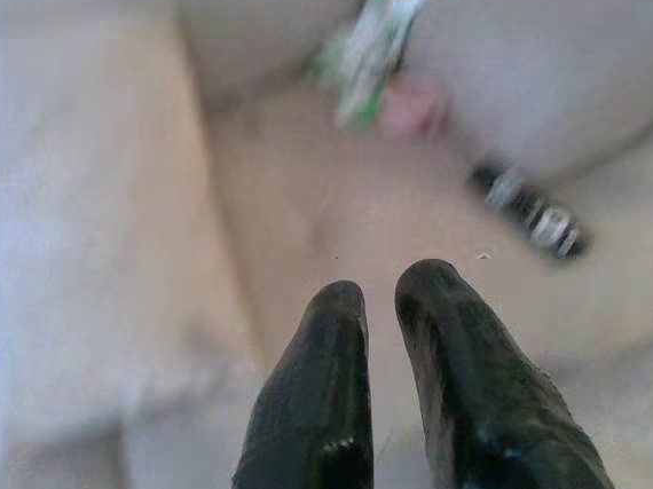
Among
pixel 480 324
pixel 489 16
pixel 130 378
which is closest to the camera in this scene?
pixel 480 324

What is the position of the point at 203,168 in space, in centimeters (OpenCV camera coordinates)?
(-15.0, -9.1, 56.7)

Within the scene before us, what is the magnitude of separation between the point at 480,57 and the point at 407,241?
25.3cm

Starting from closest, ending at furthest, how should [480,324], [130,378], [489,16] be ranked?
[480,324], [130,378], [489,16]

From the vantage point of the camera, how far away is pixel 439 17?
64.0 centimetres

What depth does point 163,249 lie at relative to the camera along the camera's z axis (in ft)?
1.62

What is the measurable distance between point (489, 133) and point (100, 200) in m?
0.48

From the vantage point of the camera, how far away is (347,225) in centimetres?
61.6

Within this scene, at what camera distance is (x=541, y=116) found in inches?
20.80

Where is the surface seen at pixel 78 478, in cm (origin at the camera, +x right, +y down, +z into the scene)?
(-26.7, 25.2, 50.5)

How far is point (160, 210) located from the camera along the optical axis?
0.51m

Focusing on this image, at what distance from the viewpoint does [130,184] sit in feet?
1.71

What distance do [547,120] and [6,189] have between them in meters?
0.63

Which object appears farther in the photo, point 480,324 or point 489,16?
point 489,16

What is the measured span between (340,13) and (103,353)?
2.126ft

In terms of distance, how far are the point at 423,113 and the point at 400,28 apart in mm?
147

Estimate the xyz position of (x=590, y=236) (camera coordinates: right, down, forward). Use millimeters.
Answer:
(319, -9, 550)

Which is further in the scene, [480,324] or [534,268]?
[534,268]

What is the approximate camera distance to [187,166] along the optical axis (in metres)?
0.55

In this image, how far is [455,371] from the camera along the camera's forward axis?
6.5cm

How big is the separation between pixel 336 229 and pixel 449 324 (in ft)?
1.79

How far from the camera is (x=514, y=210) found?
22.47 inches
